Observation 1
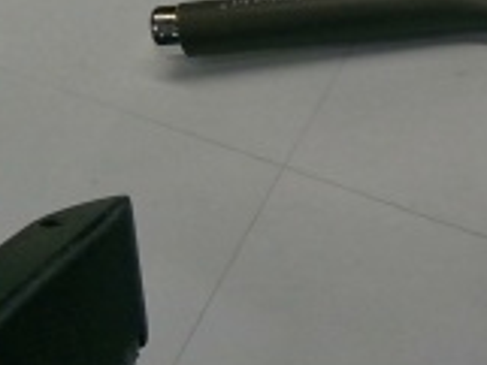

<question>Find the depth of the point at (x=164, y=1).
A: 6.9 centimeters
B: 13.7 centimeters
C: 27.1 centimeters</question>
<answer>C: 27.1 centimeters</answer>
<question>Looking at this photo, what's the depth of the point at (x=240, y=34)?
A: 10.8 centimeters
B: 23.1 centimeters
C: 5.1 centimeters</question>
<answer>B: 23.1 centimeters</answer>
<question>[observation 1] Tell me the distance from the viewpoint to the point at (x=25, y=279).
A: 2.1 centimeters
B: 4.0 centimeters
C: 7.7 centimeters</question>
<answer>C: 7.7 centimeters</answer>
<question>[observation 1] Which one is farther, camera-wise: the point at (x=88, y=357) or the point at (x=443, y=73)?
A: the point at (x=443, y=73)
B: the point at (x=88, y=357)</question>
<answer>A: the point at (x=443, y=73)</answer>
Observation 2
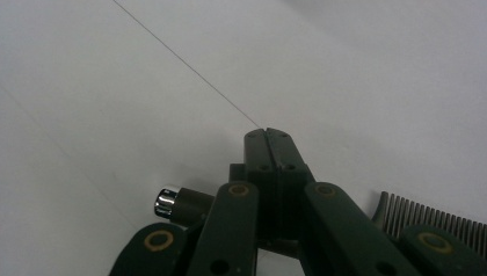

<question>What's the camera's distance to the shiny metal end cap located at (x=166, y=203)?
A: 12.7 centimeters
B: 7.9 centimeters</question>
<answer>A: 12.7 centimeters</answer>
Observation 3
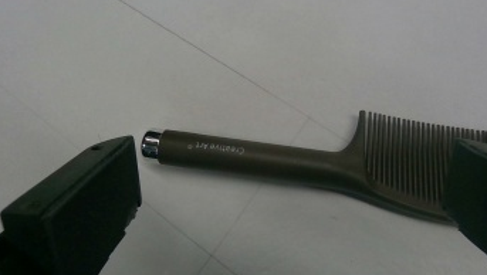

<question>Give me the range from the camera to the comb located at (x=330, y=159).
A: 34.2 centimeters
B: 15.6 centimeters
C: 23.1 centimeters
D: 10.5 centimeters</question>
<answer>B: 15.6 centimeters</answer>
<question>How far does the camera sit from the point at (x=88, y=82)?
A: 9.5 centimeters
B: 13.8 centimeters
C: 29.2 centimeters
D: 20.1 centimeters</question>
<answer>D: 20.1 centimeters</answer>
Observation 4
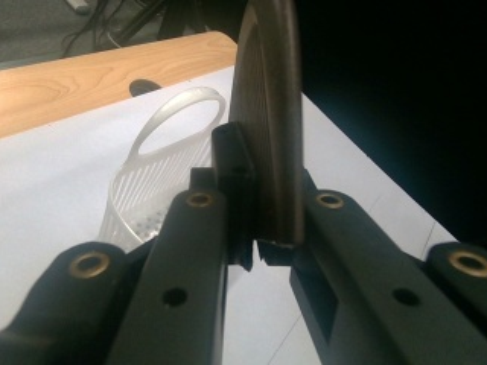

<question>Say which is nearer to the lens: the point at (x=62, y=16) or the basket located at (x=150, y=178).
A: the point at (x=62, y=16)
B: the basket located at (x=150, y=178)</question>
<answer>B: the basket located at (x=150, y=178)</answer>
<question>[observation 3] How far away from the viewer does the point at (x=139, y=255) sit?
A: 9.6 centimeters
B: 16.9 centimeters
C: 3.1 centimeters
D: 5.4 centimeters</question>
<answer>B: 16.9 centimeters</answer>
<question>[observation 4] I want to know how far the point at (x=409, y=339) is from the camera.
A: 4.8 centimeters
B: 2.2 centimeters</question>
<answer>A: 4.8 centimeters</answer>
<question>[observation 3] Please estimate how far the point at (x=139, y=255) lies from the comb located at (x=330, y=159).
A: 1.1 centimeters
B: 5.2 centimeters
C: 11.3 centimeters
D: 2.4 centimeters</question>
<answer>C: 11.3 centimeters</answer>
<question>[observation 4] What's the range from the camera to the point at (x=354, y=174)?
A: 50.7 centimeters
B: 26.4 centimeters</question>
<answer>A: 50.7 centimeters</answer>
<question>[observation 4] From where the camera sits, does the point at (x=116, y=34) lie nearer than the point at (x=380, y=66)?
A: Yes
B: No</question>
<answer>B: No</answer>
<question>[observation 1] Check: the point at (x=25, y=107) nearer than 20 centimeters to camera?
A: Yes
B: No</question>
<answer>B: No</answer>
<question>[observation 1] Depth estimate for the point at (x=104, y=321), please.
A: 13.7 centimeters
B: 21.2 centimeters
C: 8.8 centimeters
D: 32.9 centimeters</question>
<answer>C: 8.8 centimeters</answer>
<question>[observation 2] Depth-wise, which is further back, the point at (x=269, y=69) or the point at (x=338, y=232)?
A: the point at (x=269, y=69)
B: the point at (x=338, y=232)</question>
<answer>A: the point at (x=269, y=69)</answer>
